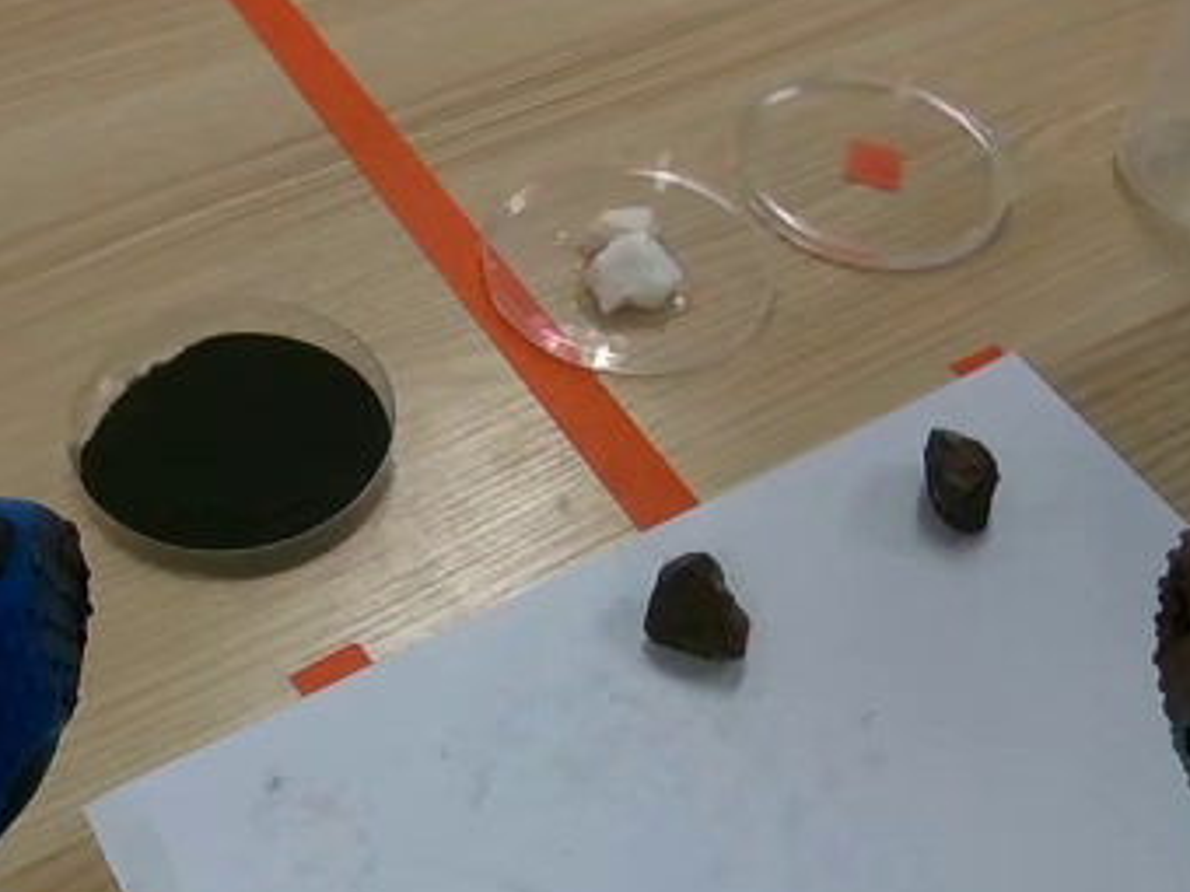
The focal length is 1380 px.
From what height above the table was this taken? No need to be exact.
About 12 inches
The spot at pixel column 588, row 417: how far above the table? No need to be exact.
About 0 inches
